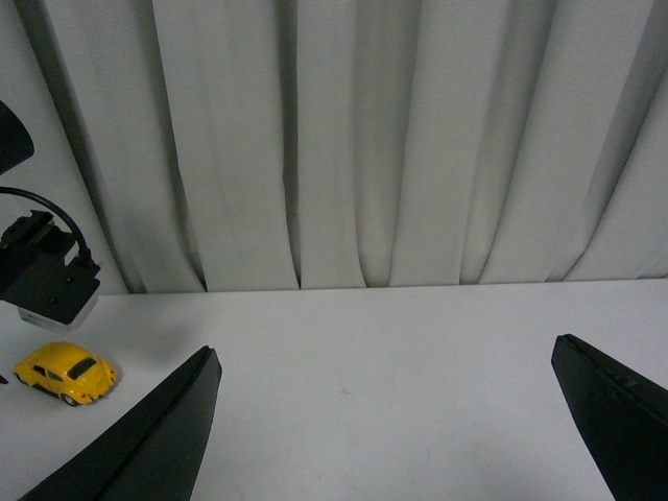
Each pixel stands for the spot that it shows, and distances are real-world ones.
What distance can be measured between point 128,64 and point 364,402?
0.40m

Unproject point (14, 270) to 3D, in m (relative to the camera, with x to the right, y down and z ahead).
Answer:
(-0.223, 0.011, 0.287)

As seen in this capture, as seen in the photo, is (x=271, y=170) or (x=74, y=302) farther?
(x=271, y=170)

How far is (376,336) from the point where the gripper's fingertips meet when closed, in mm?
402

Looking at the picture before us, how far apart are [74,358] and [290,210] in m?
0.28

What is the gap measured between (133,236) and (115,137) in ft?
0.42

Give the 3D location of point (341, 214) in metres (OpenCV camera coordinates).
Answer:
(0.009, -0.048, 0.489)

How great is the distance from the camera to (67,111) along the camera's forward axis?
0.45 meters

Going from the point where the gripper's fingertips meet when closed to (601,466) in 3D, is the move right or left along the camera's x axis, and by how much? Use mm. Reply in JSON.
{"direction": "right", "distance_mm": 47}

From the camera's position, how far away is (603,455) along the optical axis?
8.4 centimetres

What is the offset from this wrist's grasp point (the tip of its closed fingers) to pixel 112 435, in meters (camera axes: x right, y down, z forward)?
(-0.046, 0.008, -0.030)

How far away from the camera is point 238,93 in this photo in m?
0.40

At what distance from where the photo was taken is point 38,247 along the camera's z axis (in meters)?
0.30

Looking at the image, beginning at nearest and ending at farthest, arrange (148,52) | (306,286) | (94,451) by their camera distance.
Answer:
1. (94,451)
2. (148,52)
3. (306,286)

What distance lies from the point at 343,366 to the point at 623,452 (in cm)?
38.7

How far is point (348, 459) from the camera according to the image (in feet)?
1.17

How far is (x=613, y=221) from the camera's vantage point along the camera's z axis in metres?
0.53

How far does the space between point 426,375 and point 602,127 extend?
12.85 inches

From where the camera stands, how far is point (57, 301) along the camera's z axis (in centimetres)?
29.4

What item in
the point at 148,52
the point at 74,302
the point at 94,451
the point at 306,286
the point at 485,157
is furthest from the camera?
the point at 306,286

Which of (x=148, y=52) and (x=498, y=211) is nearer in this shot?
(x=148, y=52)

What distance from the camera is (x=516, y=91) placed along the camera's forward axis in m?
0.45

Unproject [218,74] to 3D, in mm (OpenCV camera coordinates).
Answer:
(-110, -172, 392)

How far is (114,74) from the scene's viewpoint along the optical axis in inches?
15.94

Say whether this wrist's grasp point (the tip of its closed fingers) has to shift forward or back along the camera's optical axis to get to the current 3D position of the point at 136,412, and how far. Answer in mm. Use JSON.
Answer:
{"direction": "back", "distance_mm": 25}

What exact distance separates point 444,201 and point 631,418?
16.73 inches

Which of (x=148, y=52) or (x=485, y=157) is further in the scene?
(x=485, y=157)
